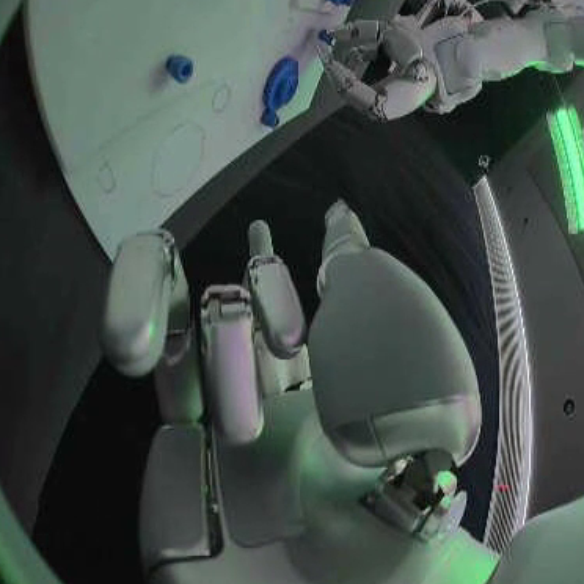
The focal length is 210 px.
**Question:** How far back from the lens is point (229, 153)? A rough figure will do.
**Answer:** 24 centimetres

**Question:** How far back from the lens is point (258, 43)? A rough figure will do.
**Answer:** 14 centimetres

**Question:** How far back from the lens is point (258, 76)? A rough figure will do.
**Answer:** 18 centimetres

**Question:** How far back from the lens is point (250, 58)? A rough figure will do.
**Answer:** 15 centimetres

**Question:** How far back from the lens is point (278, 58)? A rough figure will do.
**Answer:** 18 centimetres

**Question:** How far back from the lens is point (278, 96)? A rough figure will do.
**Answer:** 22 centimetres

